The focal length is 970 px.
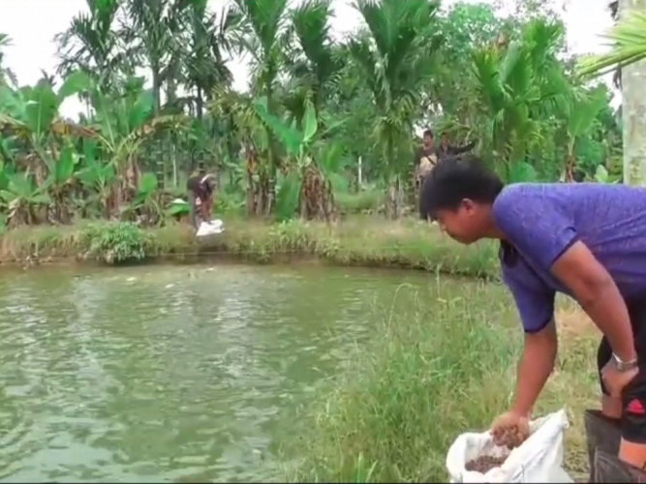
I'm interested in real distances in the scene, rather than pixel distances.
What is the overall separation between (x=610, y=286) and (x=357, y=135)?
48.4 feet

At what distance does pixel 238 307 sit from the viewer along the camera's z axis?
9.80 m

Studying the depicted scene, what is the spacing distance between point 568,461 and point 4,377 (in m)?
4.38

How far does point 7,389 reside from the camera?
6.43 m

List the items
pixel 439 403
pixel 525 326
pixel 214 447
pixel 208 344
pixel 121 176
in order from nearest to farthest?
1. pixel 525 326
2. pixel 439 403
3. pixel 214 447
4. pixel 208 344
5. pixel 121 176

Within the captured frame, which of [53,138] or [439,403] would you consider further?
[53,138]

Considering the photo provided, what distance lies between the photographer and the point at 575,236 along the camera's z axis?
2560 millimetres

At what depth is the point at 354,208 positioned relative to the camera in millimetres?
18342

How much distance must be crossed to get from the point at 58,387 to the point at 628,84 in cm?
416

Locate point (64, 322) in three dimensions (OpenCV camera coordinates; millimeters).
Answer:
(-2412, 754, 9087)

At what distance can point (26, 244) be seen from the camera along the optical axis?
1409 cm

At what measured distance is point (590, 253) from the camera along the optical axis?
2568 millimetres

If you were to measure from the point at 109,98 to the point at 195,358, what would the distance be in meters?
10.4

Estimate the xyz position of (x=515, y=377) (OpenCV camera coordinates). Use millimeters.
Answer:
(889, 623, 4485)

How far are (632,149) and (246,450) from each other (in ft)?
10.5

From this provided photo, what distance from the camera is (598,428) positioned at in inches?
127

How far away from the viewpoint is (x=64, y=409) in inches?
230

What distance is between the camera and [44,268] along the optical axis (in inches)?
531

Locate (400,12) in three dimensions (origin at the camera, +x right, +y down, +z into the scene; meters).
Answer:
(1.17, -3.48, 14.73)

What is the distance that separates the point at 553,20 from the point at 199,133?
6768mm

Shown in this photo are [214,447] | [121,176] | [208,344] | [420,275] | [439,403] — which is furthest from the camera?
[121,176]

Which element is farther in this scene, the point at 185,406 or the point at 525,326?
the point at 185,406
